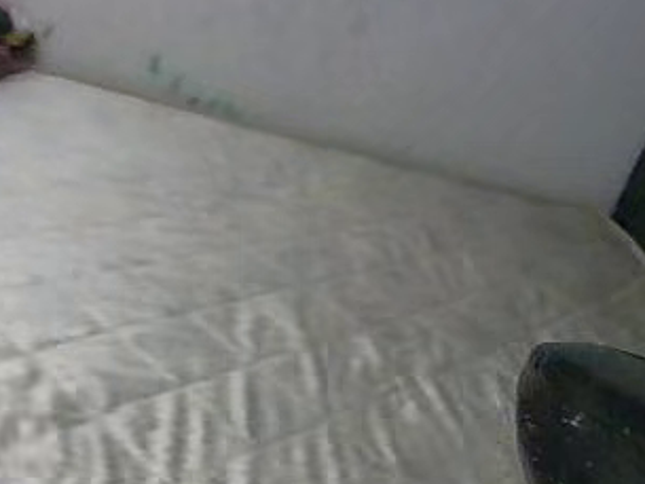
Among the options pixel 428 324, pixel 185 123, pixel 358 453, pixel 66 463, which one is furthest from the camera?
pixel 185 123

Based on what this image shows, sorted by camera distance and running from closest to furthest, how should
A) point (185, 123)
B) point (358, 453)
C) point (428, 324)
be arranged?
1. point (358, 453)
2. point (428, 324)
3. point (185, 123)

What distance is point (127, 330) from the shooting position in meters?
0.81

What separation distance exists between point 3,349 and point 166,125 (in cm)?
68.6

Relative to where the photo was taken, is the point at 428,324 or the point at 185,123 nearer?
the point at 428,324

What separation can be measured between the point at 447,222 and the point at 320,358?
52.3 cm

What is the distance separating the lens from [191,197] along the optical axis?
3.728 ft

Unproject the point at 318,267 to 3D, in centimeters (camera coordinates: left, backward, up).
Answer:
(0.7, -107.2, -3.2)

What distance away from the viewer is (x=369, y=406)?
0.83 m

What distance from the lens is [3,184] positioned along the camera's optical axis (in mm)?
995

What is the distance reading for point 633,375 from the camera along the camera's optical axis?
8.9cm

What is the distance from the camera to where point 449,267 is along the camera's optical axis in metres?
1.20

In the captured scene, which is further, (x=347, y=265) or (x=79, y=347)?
(x=347, y=265)

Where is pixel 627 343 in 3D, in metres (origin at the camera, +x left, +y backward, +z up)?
(-0.384, -1.162, -0.132)

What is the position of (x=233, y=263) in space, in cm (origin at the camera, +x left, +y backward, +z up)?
(10.5, -100.4, -2.5)

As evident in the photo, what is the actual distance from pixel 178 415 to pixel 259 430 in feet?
0.24

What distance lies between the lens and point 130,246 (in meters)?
0.96

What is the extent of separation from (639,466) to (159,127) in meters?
1.29

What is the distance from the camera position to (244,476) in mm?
681

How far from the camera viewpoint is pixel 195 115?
1.44 meters

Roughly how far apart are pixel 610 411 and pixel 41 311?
0.76 metres

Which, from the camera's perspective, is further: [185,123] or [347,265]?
[185,123]

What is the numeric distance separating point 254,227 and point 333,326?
0.22 metres
